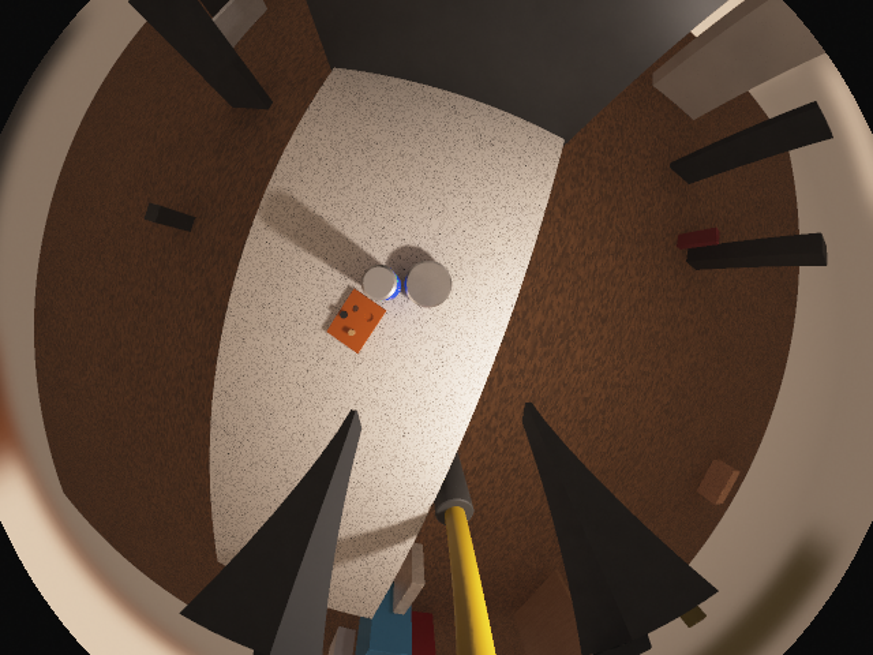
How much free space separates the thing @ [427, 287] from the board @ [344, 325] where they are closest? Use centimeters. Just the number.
5

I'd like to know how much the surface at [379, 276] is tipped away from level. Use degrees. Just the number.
0

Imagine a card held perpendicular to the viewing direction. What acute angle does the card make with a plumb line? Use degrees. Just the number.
83

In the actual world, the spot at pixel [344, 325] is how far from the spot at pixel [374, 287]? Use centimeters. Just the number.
16

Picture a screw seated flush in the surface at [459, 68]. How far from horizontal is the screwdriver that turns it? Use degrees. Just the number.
0

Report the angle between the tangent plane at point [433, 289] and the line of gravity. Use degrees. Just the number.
90

